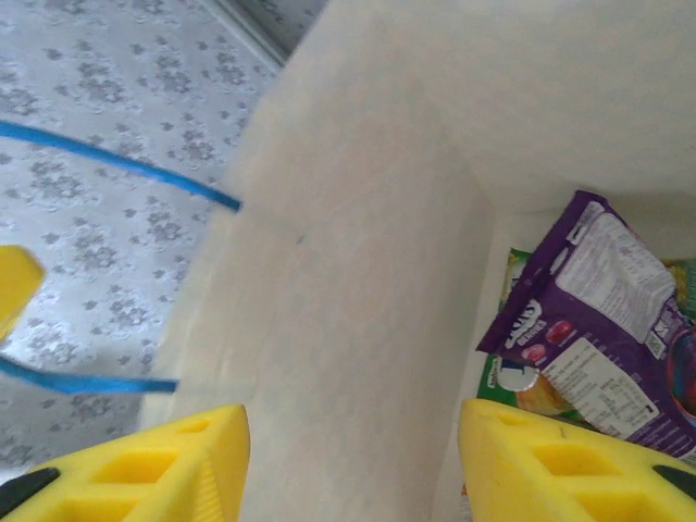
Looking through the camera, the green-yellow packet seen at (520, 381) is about 32 cm away.
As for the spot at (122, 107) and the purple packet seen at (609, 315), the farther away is the spot at (122, 107).
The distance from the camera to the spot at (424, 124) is 24 cm.
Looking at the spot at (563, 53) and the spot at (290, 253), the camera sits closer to the spot at (563, 53).
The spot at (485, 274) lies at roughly 38 cm from the camera.
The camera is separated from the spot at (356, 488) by 27 cm.
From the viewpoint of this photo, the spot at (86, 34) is 44 cm away.
